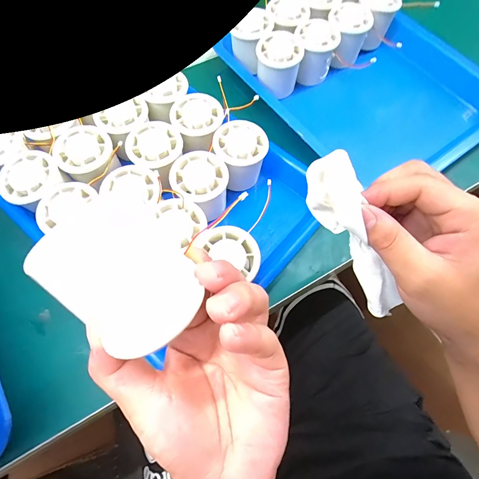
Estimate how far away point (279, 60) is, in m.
0.359
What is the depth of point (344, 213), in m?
0.193
